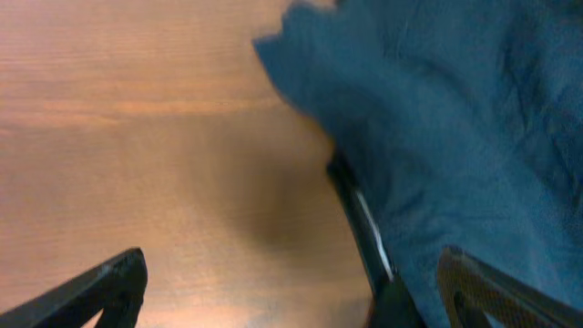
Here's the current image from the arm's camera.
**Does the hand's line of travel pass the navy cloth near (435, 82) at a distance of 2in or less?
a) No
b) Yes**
a) No

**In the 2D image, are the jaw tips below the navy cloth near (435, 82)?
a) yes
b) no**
a) yes

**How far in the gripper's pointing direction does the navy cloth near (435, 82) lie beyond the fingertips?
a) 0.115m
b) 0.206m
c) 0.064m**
b) 0.206m

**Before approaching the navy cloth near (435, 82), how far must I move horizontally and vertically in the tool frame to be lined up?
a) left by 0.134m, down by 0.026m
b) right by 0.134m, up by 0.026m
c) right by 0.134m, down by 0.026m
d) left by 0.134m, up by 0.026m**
b) right by 0.134m, up by 0.026m

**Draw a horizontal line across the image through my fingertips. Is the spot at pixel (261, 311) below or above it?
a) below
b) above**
a) below

